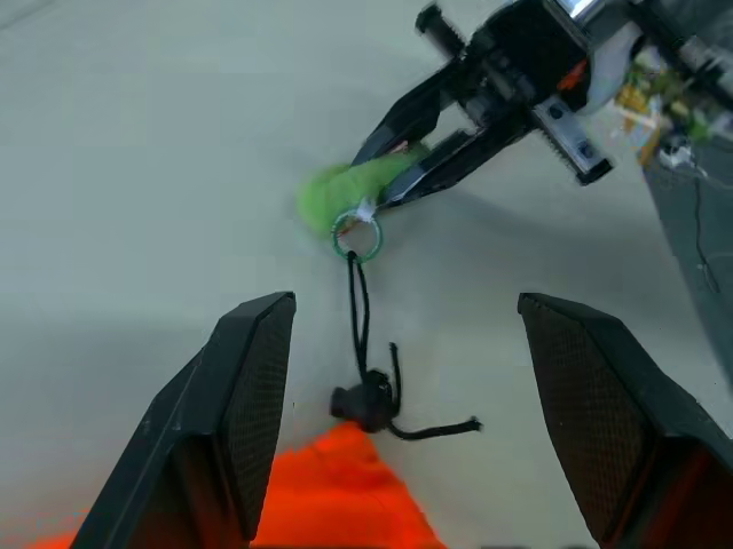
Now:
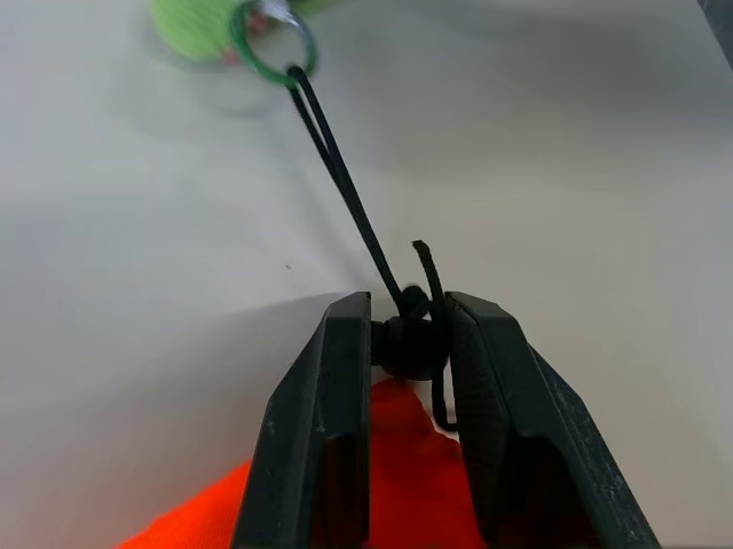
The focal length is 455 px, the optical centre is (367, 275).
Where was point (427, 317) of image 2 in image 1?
on the gripper
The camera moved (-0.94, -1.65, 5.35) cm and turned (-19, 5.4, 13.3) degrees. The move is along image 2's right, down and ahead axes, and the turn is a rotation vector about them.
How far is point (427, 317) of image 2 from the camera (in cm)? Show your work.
In image 1: it moves with the camera, so can't triangulate
Depth by eye ≈ 10.2 cm
